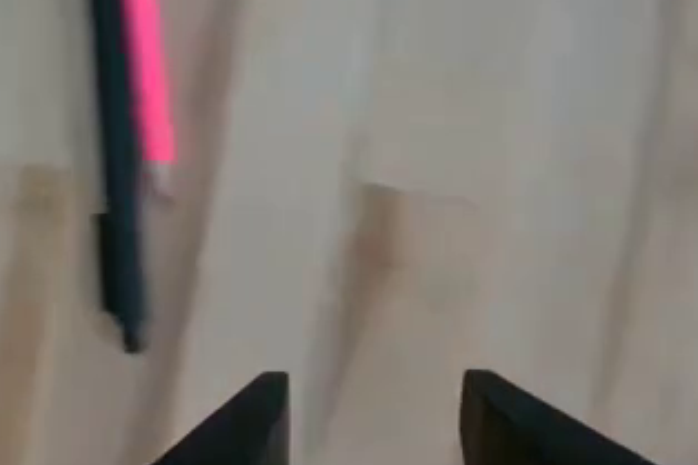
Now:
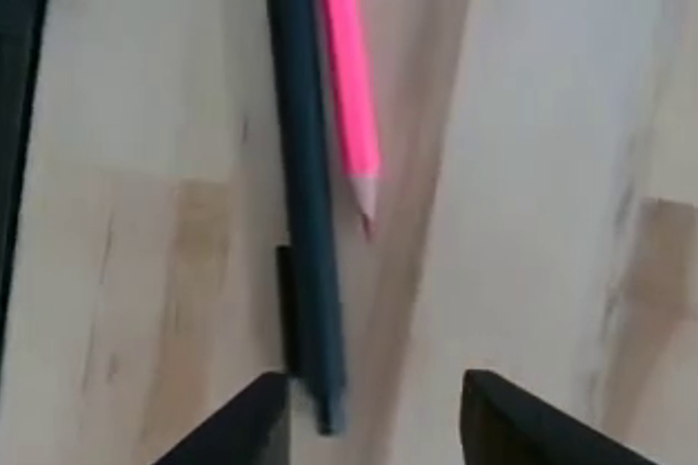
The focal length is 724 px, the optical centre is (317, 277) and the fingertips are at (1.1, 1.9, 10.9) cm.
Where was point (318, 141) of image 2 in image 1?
[127, 132]
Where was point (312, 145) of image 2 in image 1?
[122, 135]
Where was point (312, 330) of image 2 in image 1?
[123, 275]
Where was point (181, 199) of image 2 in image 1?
[25, 179]
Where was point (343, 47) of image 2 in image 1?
[146, 55]
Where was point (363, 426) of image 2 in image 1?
[163, 346]
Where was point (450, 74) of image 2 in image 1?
[225, 88]
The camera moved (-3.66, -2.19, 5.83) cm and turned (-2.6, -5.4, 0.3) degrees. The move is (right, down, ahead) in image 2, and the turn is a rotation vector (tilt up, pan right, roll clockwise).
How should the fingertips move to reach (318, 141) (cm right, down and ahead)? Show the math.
Same point in image 1: (127, 132)
Lens distortion: small
Without the rotation = (127, 132) rotated by (2.6, 5.4, -0.3) degrees = (196, 102)
Disparity in x = 196 − 318 = -122 px
Pixels from centre = 196 − 317 = -121 px
Depth = (focal length × move right − pixels from centre × move ahead) / disparity = (724 × (-3.66) − (-121) × 5.83) / (-122) = (-2649.84 − (-705.43)) / (-122) = -1944.41 / (-122) = 15.9 cm
Right of the camera = (x − centre x) × depth / focal length = (318 − 317) × 15.9 / 724 = 0.0 cm
Down from the camera = (y − centre y) × depth / focal length = (141 − 277) × 15.9 / 724 = -3.0 cm
From the fingertips = (right, down, depth) − fingertips = (0.0, -3.0, 15.9) − (1.1, 1.9, 10.9) = (-1.1, -4.9, 5.0) cm
Is that point where the fingertips would close? no
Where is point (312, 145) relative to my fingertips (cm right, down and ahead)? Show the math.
Same point in image 1: (122, 135)
Lens distortion: small
Without the rotation = (122, 135) rotated by (2.6, 5.4, -0.3) degrees = (191, 105)
Disparity in x = 191 − 312 = -121 px
Pixels from centre = 191 − 317 = -126 px
Depth = (focal length × move right − pixels from centre × move ahead) / disparity = (724 × (-3.66) − (-126) × 5.83) / (-121) = (-2649.84 − (-734.58)) / (-121) = -1915.26 / (-121) = 15.8 cm
Right of the camera = (x − centre x) × depth / focal length = (312 − 317) × 15.8 / 724 = -0.1 cm
Down from the camera = (y − centre y) × depth / focal length = (145 − 277) × 15.8 / 724 = -2.9 cm
From the fingertips = (right, down, depth) − fingertips = (-0.1, -2.9, 15.8) − (1.1, 1.9, 10.9) = (-1.2, -4.8, 4.9) cm
Is that point where the fingertips would close? no
